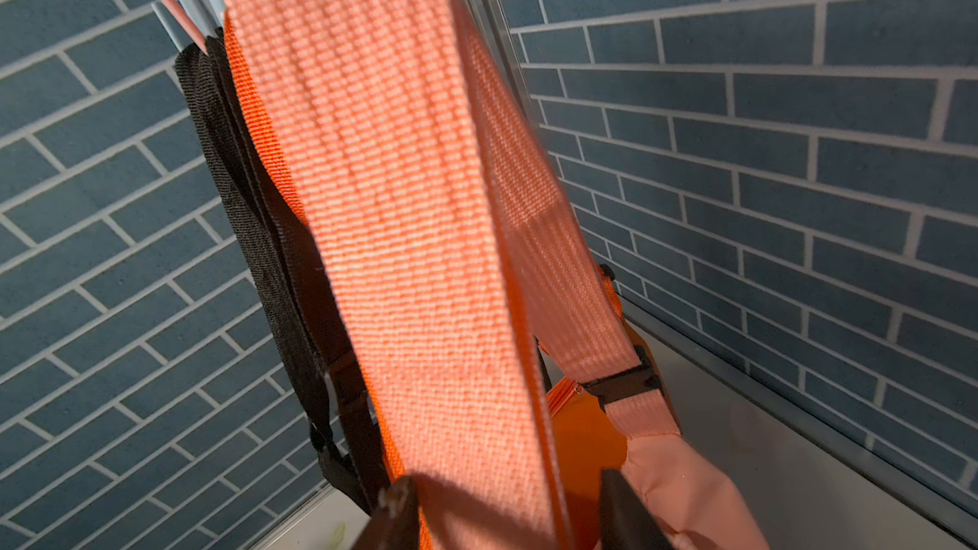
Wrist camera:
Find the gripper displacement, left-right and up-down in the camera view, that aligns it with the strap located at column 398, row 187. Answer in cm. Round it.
Translate 2 centimeters to the left and 7 centimeters up.

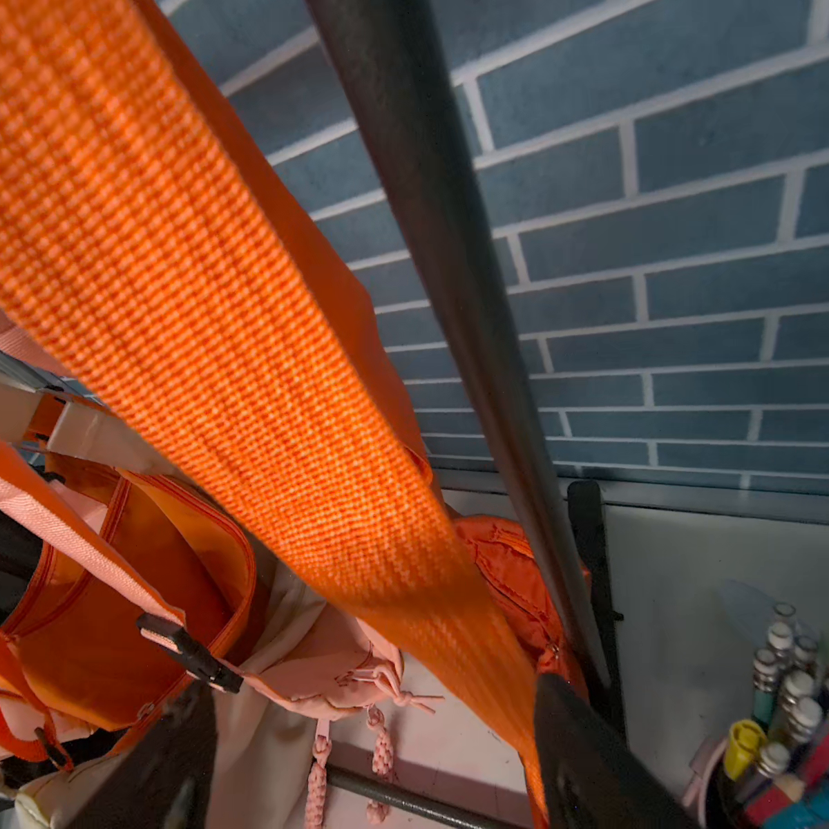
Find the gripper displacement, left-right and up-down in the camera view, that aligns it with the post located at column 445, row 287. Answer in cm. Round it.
Translate 2 centimeters to the right and 7 centimeters up.

